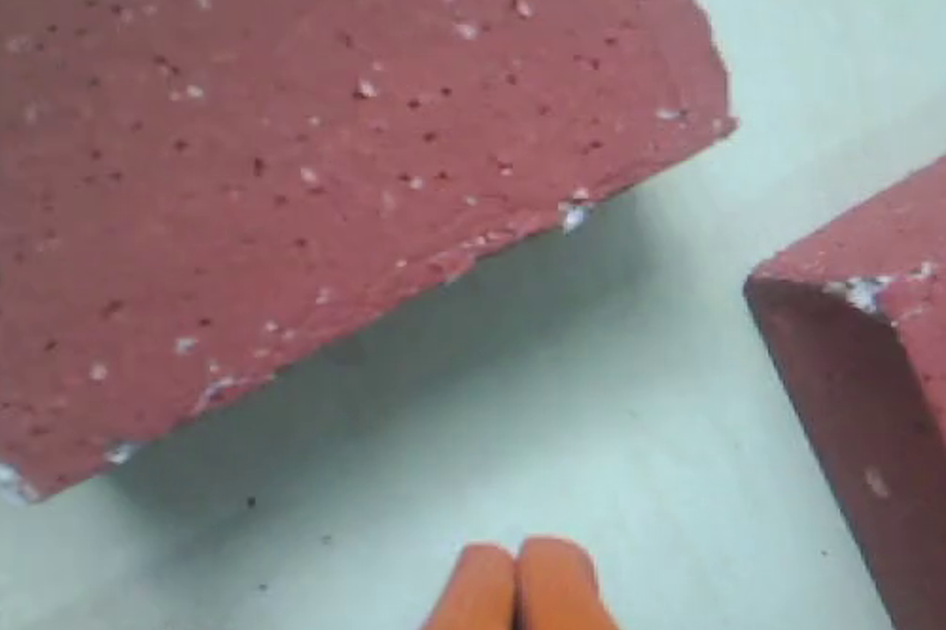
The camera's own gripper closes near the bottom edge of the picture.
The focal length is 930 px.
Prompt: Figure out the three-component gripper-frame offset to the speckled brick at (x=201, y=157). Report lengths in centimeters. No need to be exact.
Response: left: 4 cm, up: 5 cm and forward: 2 cm

